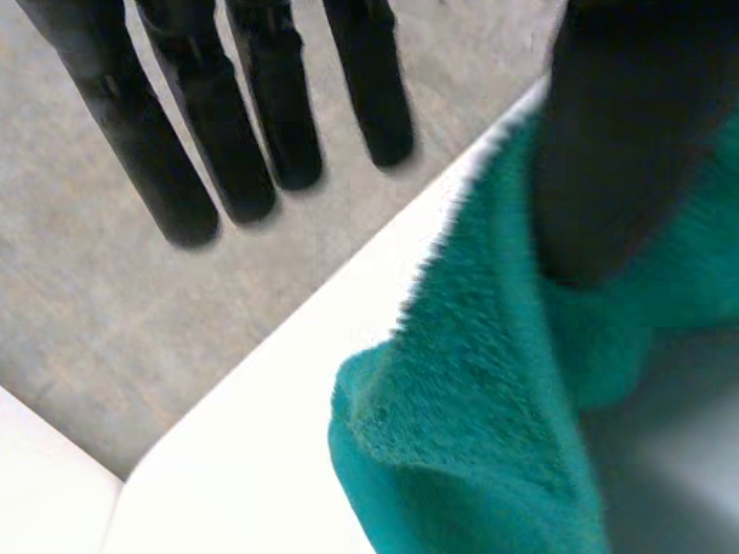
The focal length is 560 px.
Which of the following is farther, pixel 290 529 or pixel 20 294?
pixel 20 294

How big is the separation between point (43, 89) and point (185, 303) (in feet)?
0.896

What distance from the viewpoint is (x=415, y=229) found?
1.979 feet

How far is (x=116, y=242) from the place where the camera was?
0.618 m

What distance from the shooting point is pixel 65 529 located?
525mm

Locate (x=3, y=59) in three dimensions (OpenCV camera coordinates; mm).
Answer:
(-376, -224, 554)

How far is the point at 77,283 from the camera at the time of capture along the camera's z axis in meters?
0.616

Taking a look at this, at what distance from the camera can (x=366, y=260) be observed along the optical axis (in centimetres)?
63.5

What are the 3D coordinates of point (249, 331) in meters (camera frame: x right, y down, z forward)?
(-0.145, 0.066, 0.676)

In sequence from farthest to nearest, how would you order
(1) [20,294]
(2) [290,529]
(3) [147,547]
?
(1) [20,294] > (3) [147,547] > (2) [290,529]

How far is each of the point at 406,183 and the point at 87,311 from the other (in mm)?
401

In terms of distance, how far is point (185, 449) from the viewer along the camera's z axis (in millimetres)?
578

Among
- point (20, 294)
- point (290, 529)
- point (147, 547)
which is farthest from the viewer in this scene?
point (20, 294)

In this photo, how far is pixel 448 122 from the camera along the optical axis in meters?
0.686

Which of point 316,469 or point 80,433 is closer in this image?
point 316,469

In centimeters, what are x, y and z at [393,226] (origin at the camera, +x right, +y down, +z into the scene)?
(2.8, -6.0, 66.6)

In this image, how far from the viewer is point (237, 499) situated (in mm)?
411

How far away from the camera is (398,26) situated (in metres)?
0.646

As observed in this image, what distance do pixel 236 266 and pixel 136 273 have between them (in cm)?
11.2

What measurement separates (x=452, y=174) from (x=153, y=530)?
47.7 centimetres

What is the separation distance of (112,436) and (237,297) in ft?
0.733

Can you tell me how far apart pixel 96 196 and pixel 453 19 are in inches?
18.12
